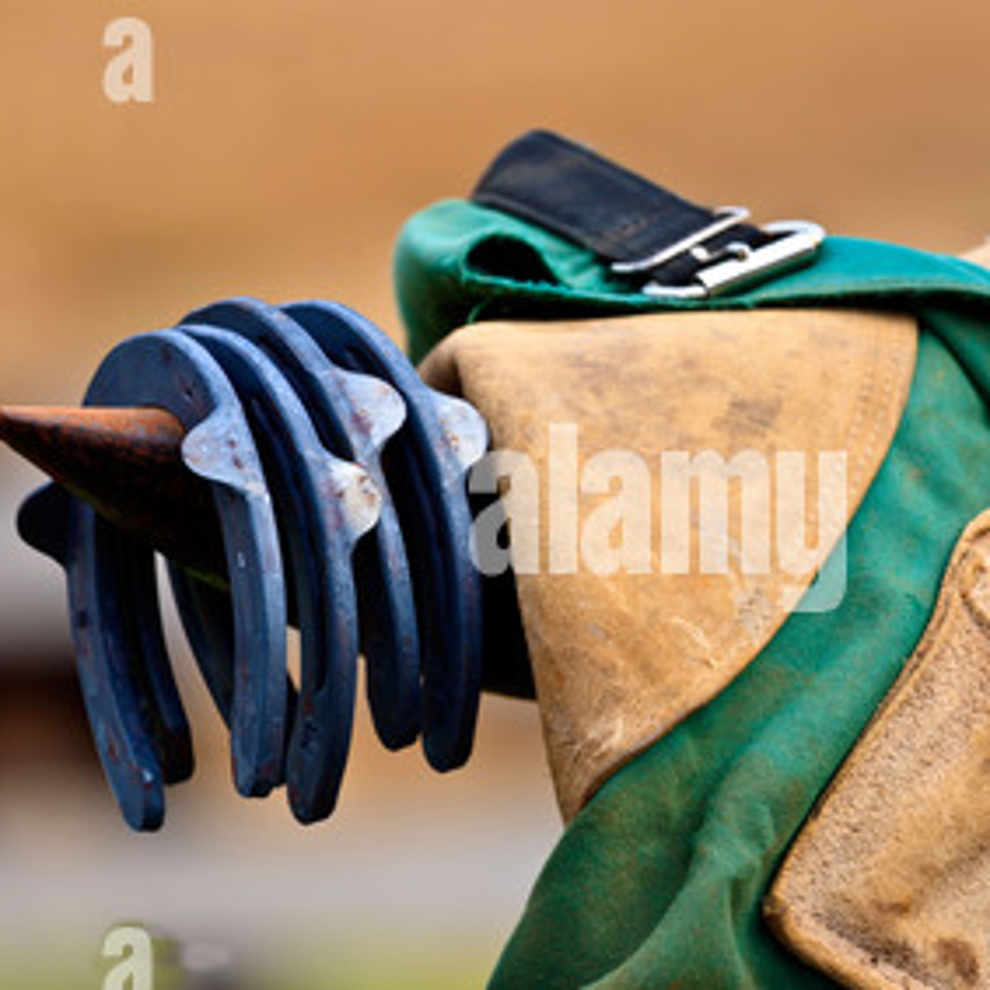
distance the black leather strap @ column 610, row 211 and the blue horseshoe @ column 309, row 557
They're about 19.3 centimeters apart.
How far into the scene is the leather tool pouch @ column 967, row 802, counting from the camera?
The depth is 95.9 centimeters.
